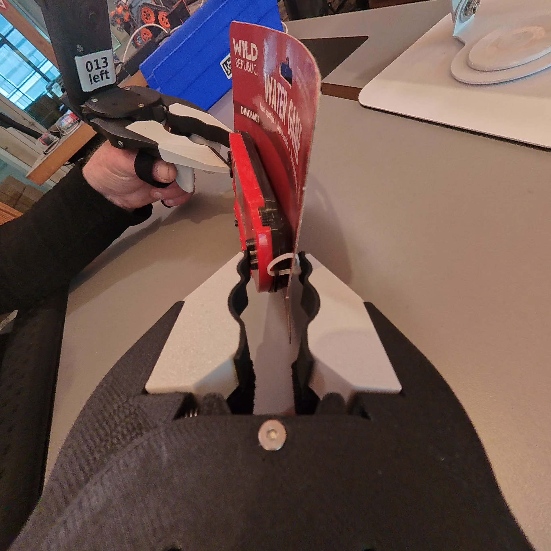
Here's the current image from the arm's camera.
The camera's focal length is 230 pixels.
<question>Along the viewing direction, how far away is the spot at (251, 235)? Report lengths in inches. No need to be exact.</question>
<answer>The spot at (251, 235) is at a depth of 5 in.</answer>
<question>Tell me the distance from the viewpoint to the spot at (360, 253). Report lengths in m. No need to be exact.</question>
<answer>Relative to the camera, the spot at (360, 253) sits at a depth of 0.18 m.</answer>
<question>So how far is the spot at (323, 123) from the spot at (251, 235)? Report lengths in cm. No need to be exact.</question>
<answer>The segment joining the spot at (323, 123) and the spot at (251, 235) has a length of 24 cm.</answer>
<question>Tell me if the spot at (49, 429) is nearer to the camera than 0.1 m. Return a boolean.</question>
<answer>False</answer>
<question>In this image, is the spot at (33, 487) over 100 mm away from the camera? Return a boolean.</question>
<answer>True</answer>
